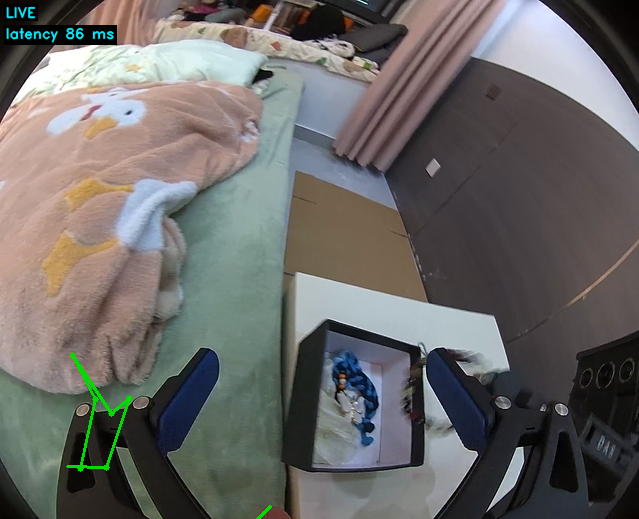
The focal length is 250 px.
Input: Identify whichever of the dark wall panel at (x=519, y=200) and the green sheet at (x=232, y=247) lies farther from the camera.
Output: The dark wall panel.
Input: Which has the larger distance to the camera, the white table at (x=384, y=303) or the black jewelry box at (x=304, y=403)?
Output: The white table.
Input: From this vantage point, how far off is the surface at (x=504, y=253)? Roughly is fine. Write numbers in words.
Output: Seventy-three centimetres.
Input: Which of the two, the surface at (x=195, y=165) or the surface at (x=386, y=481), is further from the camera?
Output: The surface at (x=195, y=165).
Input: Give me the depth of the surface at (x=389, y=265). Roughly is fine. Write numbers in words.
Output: One hundred nine centimetres.
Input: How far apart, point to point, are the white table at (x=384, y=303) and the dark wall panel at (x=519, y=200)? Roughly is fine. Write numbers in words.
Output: Eighty-four centimetres.
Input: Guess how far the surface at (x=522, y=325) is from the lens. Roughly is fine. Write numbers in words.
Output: Sixty-one centimetres.
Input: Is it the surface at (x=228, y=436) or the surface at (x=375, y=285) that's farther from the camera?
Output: The surface at (x=375, y=285).
